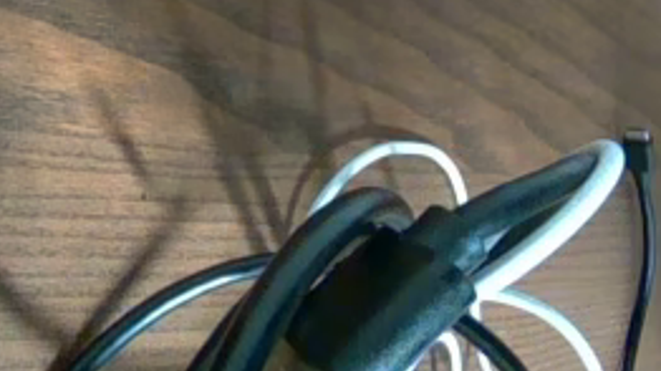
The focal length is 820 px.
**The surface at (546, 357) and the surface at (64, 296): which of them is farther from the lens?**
surface at (546, 357)

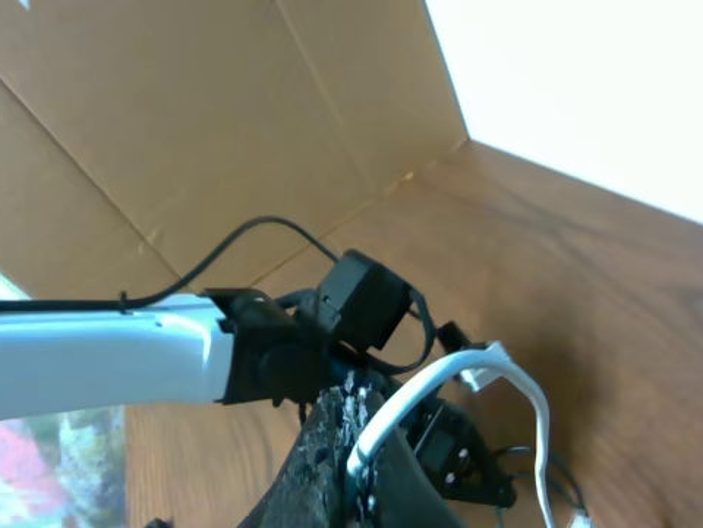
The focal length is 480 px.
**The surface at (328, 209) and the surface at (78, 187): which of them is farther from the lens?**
surface at (328, 209)

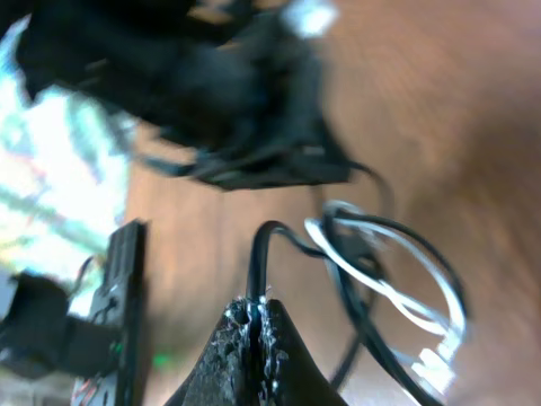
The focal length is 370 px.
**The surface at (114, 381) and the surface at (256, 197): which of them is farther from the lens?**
surface at (256, 197)

